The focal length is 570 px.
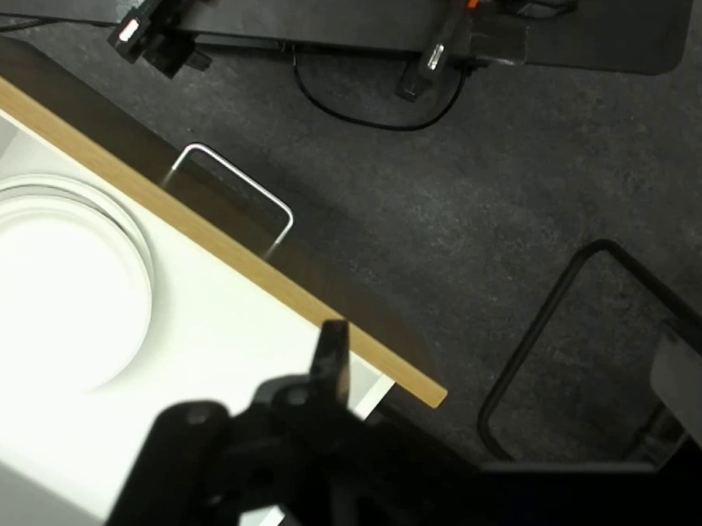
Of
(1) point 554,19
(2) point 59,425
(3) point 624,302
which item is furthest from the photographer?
(3) point 624,302

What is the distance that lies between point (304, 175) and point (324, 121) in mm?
115

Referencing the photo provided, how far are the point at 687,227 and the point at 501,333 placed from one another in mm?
470

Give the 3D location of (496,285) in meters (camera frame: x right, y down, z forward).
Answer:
(0.318, 0.048, 1.223)

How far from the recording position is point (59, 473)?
0.585m

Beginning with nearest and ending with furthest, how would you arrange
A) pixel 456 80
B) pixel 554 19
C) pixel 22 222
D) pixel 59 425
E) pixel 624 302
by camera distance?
pixel 554 19
pixel 22 222
pixel 59 425
pixel 456 80
pixel 624 302

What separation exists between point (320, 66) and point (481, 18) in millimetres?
709

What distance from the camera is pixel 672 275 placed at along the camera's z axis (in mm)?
1230

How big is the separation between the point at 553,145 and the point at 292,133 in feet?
1.763

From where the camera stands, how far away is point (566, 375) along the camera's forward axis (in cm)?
128.0

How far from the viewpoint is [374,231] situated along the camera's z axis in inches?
47.15

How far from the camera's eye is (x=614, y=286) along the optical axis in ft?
4.055

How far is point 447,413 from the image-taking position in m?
1.273

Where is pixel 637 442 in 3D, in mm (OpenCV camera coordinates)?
(443, 277, 850)

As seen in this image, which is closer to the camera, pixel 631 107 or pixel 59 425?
pixel 59 425

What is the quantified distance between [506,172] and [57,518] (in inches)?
38.05

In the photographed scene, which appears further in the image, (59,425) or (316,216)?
(316,216)

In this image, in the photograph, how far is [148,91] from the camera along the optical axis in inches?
45.26

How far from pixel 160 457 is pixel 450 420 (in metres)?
1.248

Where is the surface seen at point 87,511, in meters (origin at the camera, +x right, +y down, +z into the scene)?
(-0.262, 0.249, 0.585)

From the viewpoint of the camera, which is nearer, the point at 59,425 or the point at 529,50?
the point at 529,50

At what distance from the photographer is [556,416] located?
1.301 meters

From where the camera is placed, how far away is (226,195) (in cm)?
50.2
